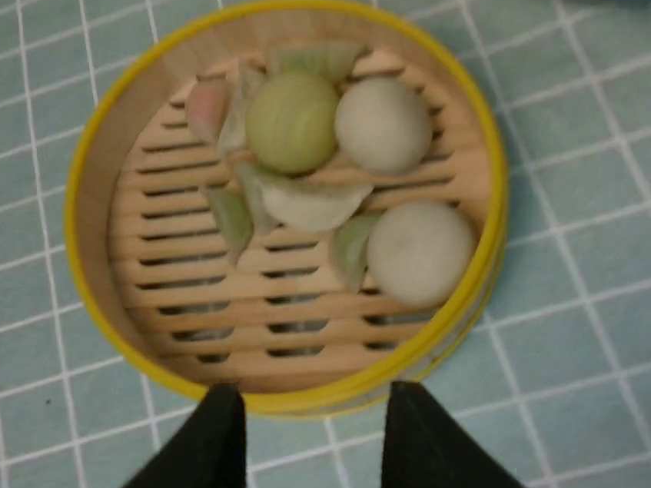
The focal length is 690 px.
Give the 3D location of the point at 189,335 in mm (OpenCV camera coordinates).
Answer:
(-72, 48, 363)

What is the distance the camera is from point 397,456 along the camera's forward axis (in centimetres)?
10.3

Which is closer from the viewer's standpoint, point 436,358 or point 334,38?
point 436,358

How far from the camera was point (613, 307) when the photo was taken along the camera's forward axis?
0.34 meters

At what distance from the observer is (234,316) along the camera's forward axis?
354 mm

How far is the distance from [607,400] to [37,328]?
1.010ft

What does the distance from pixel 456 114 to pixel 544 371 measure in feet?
0.45

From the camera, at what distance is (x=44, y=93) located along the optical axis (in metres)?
0.45

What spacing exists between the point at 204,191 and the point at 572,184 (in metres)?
0.19

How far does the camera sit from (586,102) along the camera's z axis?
0.38 meters

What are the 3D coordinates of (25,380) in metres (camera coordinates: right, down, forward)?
(-0.171, 0.078, 0.389)

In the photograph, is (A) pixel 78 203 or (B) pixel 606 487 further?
(A) pixel 78 203

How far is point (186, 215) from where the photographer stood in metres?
0.39

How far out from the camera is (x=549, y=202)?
364mm

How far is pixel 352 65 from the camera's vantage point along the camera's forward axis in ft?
1.23

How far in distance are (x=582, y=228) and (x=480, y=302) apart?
0.07 metres

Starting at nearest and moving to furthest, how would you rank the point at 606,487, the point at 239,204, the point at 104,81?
the point at 606,487, the point at 239,204, the point at 104,81

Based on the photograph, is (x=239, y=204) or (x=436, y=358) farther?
(x=239, y=204)

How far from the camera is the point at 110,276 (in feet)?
1.22

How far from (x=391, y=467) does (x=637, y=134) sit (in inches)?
12.32

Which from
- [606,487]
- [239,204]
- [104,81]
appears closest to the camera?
[606,487]

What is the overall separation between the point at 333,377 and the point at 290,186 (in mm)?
97

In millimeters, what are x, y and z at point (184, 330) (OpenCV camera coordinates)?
(-73, 45, 356)
